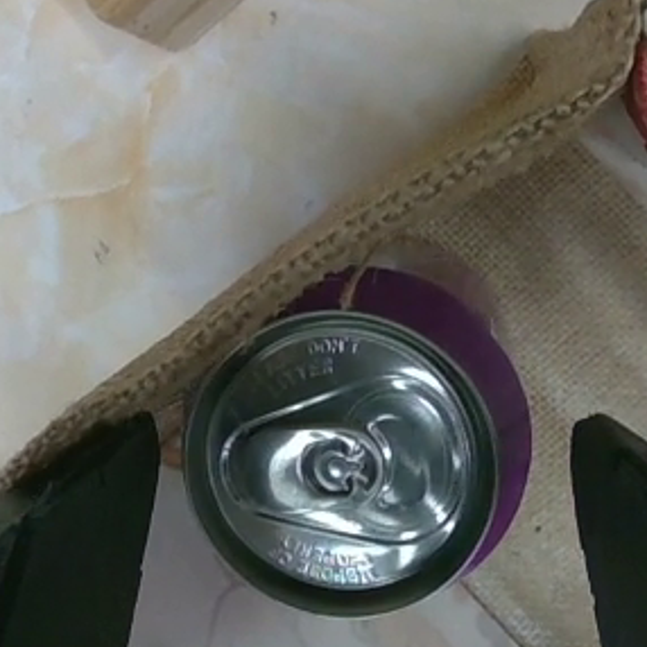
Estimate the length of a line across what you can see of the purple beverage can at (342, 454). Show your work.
Physical size ≈ 6.0 cm
Edge pixels: (204, 524), (511, 370)
Size in pixels = √((511 − 204)² + (524 − 370)²) = 343 px
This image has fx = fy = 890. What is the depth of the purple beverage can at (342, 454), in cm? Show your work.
Distance = focal length × physical size / size in pixels = 890 × 6.0 / 343 = 15.6 cm
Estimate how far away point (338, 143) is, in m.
0.25
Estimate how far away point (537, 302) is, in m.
0.25
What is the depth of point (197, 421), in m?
0.15
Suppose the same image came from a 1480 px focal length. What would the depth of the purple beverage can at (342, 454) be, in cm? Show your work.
Distance = focal length × physical size / size in pixels = 1480 × 6.0 / 343 = 25.9 cm
